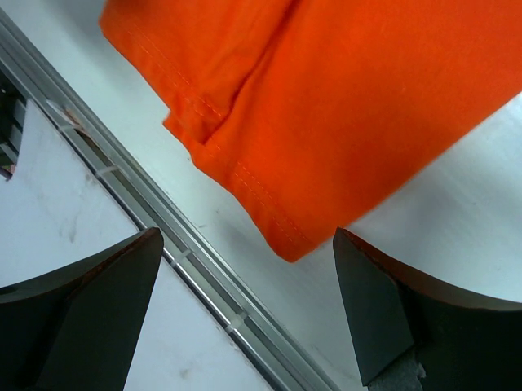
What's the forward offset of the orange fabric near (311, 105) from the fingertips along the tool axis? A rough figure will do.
I'd say 0.05m.

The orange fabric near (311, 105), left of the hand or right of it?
I'm going with right.

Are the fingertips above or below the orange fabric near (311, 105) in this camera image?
In the camera image, the fingertips are below the orange fabric near (311, 105).

